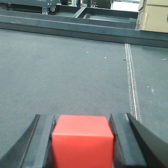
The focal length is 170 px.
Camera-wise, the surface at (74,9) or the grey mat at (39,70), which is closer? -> The grey mat at (39,70), it seems.
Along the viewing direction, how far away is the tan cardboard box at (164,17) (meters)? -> Somewhere near 0.819 m.
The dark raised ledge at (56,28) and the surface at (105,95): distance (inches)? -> Approximately 22.3 in.
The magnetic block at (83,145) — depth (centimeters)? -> That's 9.1 cm.
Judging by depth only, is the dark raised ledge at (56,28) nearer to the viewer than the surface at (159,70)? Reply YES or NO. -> NO
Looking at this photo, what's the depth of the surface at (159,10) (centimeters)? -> 81.0 cm.
